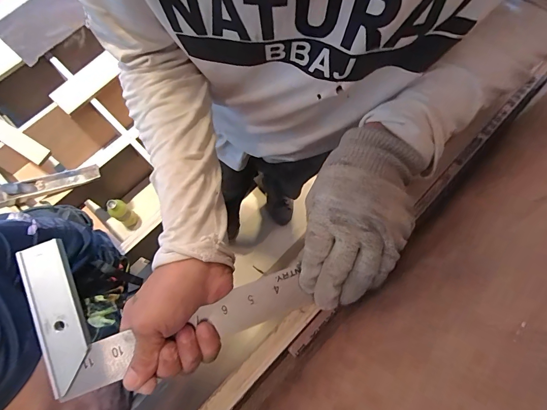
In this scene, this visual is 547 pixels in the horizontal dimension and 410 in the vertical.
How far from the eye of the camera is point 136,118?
1.084 ft

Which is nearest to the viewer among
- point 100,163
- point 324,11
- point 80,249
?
point 324,11

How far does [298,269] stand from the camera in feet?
1.032

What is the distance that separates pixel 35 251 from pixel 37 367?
0.235 metres

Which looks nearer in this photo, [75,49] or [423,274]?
[423,274]

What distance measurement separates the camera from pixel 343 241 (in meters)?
0.271

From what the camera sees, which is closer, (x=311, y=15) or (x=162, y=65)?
(x=311, y=15)

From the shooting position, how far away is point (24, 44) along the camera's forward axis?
1.031 m

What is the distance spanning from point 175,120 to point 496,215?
0.273 meters

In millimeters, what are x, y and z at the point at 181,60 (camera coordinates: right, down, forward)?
(-96, -149, 339)

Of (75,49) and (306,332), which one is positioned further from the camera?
(75,49)

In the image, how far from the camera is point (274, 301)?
0.307 metres

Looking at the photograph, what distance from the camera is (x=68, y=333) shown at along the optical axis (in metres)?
0.272

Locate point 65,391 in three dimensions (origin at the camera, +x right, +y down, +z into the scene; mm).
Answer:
(-175, 157, 265)

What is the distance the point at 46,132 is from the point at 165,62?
1.023 meters

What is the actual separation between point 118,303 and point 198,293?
26.13 inches

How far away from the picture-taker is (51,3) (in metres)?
1.128

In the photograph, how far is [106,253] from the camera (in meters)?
0.818

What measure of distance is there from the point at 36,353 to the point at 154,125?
0.339 metres

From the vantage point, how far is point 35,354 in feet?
1.319

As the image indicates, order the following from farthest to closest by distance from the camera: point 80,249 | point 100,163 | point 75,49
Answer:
point 75,49 → point 100,163 → point 80,249

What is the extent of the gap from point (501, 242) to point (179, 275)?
0.712 ft

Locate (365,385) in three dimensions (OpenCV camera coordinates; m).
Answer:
(0.051, 0.102, 0.196)
